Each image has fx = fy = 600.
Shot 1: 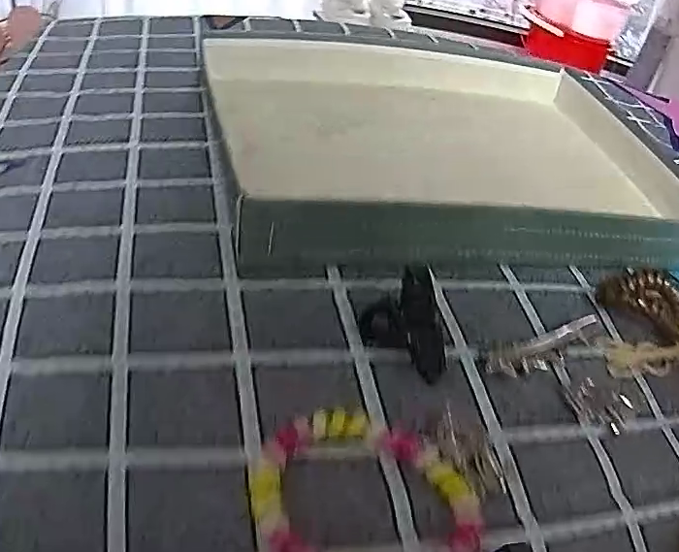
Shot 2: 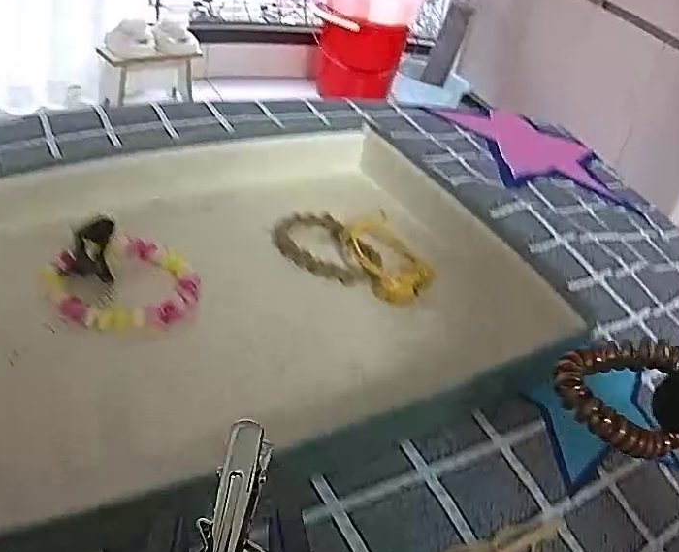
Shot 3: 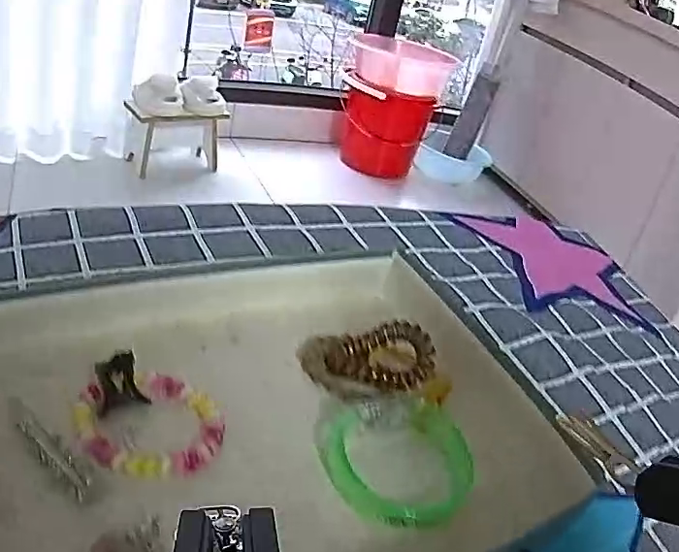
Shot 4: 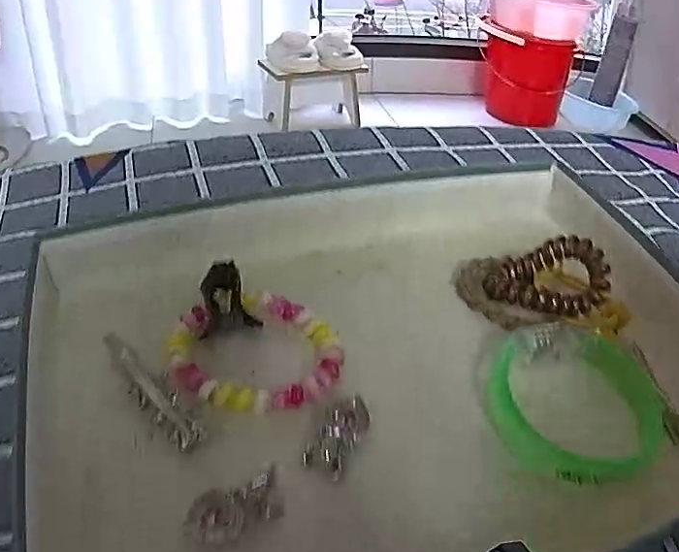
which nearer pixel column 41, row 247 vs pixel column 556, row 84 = pixel column 41, row 247
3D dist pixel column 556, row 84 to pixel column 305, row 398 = 74 inches
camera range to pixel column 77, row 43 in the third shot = 61 inches
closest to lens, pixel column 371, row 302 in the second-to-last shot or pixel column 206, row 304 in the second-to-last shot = pixel column 206, row 304 in the second-to-last shot
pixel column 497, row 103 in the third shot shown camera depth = 87 inches
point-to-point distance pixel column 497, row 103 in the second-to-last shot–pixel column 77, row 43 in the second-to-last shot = 59 inches
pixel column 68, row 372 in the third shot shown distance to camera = 11 inches
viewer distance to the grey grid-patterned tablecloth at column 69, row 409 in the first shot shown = 7 inches
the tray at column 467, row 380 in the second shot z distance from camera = 9 inches
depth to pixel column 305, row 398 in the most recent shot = 9 inches
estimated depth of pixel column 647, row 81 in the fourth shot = 74 inches
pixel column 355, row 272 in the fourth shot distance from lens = 11 inches
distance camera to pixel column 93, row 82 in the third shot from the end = 68 inches
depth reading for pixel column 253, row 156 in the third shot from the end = 14 inches
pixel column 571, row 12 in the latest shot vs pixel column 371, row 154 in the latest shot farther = pixel column 571, row 12 in the latest shot
